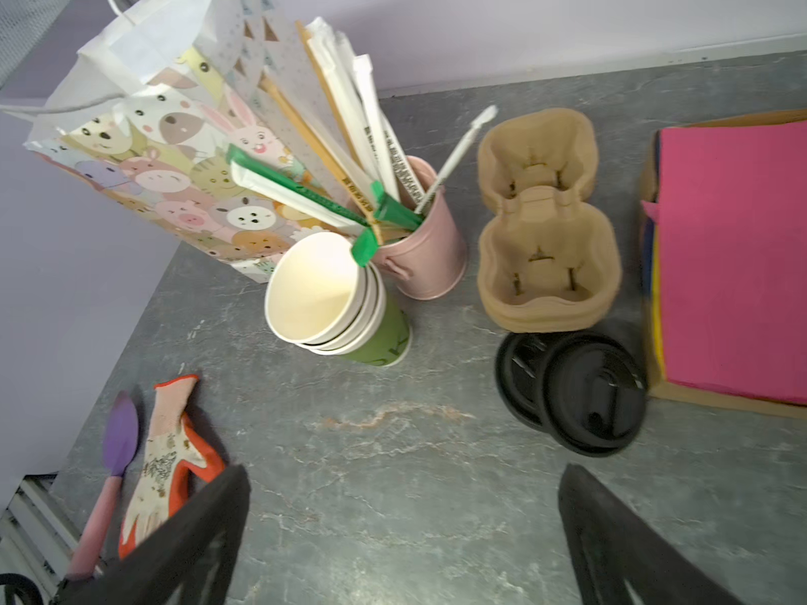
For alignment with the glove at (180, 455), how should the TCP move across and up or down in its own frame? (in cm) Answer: 26.8 centimeters left, then 25.7 centimeters down
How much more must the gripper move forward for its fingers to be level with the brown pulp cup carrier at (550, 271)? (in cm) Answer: 23.0 centimeters
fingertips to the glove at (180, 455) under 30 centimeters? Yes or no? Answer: no
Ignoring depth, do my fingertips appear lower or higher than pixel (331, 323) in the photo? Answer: lower
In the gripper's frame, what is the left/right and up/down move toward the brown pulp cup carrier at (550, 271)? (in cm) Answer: 13.7 centimeters right, then 3.6 centimeters down
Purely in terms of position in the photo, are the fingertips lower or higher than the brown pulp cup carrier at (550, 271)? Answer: lower
